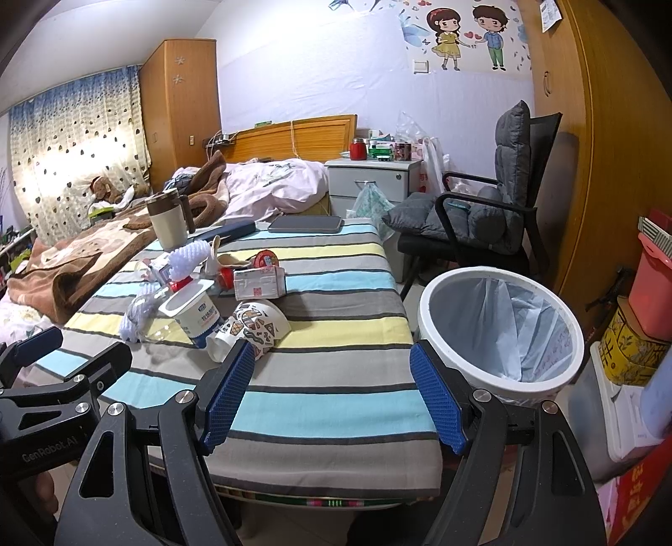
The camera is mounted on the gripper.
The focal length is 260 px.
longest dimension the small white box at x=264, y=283 0.059 metres
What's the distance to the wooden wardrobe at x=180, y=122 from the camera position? 1.647 metres
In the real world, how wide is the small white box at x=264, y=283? 0.034 metres
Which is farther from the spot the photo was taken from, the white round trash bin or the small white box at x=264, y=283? the white round trash bin
